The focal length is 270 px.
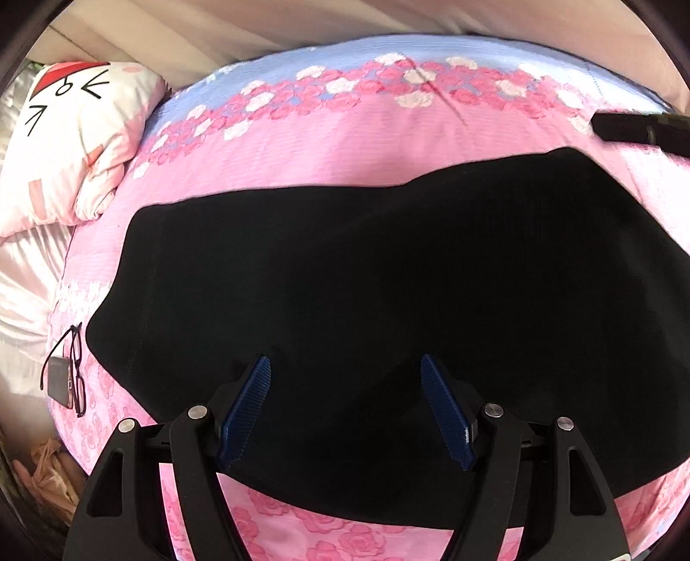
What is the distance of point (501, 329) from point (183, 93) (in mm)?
612

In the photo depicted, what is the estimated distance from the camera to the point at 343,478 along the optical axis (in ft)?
0.392

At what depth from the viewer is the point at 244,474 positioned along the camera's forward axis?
13.0cm

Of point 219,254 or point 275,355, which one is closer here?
point 275,355

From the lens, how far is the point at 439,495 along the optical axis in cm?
10.5

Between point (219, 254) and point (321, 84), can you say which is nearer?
point (219, 254)

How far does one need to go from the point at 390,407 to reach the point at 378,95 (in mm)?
269

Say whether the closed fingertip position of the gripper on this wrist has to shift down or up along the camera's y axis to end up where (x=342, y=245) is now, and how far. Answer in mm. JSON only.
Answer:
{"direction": "up", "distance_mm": 60}

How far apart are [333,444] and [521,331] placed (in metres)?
0.115

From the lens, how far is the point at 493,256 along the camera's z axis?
0.400ft

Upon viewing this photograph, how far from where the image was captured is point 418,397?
0.405 ft

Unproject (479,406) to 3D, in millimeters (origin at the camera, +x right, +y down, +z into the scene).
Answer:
(45, 39, 76)

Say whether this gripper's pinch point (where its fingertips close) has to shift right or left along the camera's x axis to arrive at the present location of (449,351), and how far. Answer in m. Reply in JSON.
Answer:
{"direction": "right", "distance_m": 0.052}

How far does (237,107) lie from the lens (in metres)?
0.268

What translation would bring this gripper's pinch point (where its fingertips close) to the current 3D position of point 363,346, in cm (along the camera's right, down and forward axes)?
(0.9, -0.5, 0.7)

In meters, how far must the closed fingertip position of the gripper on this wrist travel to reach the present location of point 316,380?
0.023

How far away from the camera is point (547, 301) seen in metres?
0.112

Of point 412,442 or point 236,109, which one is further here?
point 236,109

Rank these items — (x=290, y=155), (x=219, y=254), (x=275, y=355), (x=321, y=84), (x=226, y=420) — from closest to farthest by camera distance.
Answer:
(x=226, y=420) < (x=275, y=355) < (x=219, y=254) < (x=290, y=155) < (x=321, y=84)

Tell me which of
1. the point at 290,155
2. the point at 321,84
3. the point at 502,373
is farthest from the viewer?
the point at 321,84

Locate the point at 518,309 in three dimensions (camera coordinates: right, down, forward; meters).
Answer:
(0.088, 0.010, 0.116)

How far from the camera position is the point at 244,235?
179mm

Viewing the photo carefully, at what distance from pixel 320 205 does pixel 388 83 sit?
17.7cm

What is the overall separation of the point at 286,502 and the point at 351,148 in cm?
25.7

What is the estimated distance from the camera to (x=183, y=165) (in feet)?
0.830

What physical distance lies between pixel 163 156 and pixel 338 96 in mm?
265

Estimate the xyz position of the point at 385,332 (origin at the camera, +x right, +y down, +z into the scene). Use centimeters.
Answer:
(2.0, 2.2, 13.6)
